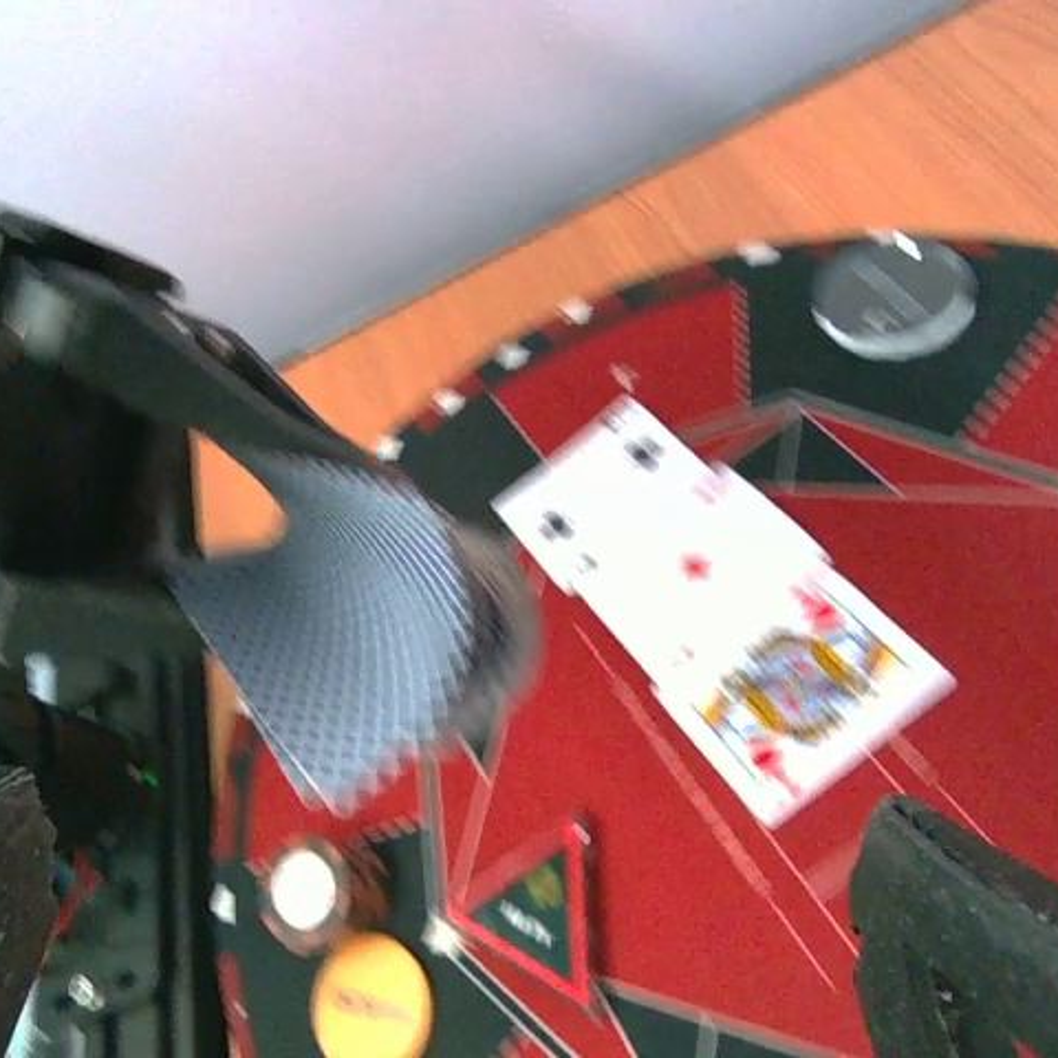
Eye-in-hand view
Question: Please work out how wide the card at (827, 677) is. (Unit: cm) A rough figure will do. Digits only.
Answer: 8

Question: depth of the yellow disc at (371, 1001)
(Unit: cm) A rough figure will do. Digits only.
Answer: 33

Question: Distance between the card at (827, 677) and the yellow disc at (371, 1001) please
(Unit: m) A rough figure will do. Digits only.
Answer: 0.21

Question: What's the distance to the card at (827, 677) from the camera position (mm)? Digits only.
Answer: 318

